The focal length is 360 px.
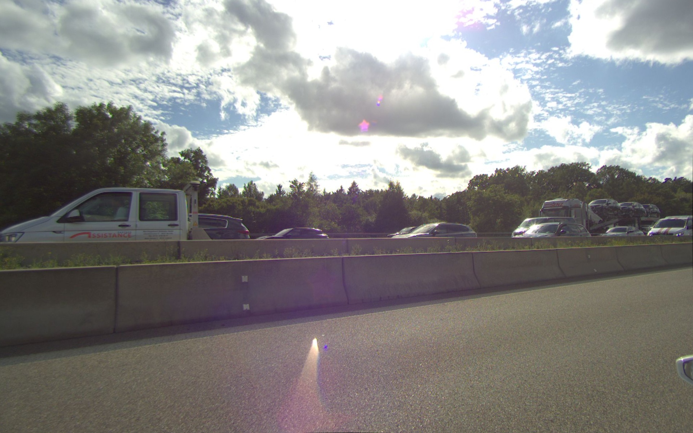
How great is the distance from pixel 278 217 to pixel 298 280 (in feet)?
95.0

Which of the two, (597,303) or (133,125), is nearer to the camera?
(597,303)

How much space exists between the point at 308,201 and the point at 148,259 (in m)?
30.3

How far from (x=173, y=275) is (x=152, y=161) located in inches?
1274

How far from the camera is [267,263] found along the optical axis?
585 centimetres

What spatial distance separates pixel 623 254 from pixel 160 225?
1423 centimetres

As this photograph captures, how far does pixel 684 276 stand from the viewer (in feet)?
33.4

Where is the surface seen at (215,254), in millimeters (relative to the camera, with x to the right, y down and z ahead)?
(-2495, 625, 6616)

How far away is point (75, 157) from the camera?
2670 cm

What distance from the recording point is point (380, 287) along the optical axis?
683 cm

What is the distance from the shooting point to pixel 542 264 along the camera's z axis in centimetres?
971

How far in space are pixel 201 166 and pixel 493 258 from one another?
65.6m

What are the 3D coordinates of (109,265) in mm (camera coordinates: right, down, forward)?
(-3211, 589, 4759)

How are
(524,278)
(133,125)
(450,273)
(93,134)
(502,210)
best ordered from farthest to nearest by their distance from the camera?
(502,210) > (133,125) > (93,134) > (524,278) > (450,273)

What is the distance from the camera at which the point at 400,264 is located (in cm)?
728

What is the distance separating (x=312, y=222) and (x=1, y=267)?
32487 mm

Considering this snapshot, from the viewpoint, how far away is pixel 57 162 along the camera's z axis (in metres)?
26.1

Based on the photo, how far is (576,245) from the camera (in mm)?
10847

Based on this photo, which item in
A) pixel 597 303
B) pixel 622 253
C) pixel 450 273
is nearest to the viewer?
pixel 597 303

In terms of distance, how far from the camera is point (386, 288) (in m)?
6.82

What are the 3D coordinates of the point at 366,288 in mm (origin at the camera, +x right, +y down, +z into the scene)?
(331, 1256, 6673)

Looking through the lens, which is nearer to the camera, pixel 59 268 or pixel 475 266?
pixel 59 268

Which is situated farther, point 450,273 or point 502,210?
point 502,210
